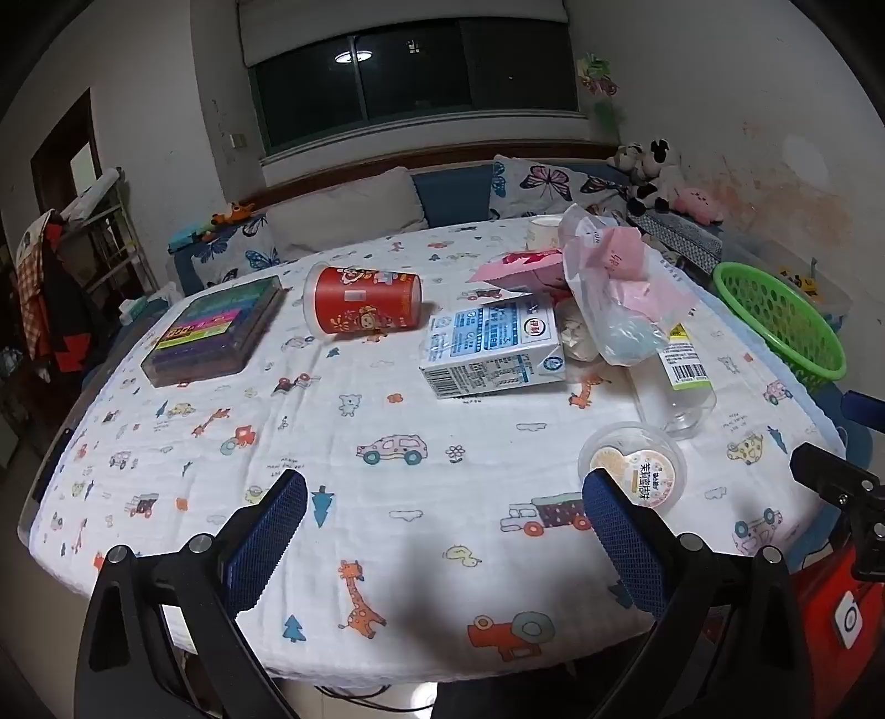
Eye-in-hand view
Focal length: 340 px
If the red cup at 342,298 and the paper cup at 545,225 swapped places, on which side of the red cup at 342,298 would the paper cup at 545,225 then be in the image, left or right?

Left

In this photo, which edge of the red cup at 342,298 faces toward the paper cup at 545,225: right or left?

Right

